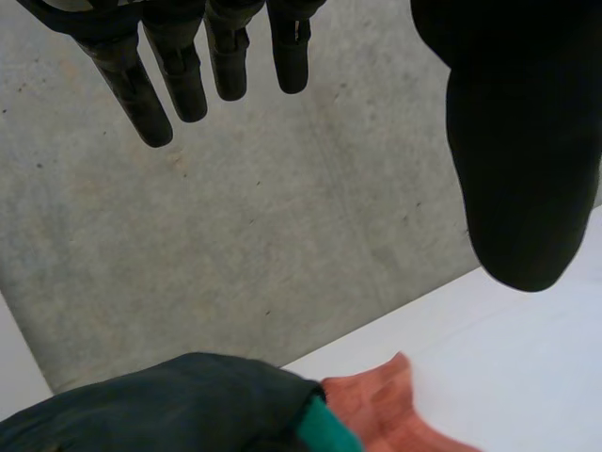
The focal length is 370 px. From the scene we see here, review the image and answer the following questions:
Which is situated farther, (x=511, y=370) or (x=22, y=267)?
(x=22, y=267)

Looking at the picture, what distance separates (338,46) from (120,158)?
1.402 feet

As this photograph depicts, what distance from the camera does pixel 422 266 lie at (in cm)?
71.9

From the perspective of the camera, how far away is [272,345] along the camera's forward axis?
0.660m

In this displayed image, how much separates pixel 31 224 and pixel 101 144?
0.537 feet

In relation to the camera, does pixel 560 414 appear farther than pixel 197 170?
No

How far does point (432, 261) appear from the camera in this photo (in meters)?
0.724

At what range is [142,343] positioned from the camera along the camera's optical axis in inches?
24.10

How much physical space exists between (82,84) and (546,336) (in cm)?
74.9

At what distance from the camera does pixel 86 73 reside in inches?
22.89

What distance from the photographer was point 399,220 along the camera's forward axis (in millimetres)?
706

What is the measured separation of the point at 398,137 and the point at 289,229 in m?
0.273

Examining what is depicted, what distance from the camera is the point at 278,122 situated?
2.135ft

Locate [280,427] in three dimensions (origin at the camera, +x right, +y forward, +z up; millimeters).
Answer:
(-16, 286, -154)

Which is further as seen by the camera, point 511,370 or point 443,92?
point 443,92

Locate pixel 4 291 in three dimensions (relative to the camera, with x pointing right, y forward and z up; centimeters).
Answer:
(-46.0, 56.6, -9.6)

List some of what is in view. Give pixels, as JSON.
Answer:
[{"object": "dark cloth", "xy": [168, 405]}]

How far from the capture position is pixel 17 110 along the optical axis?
0.562 metres
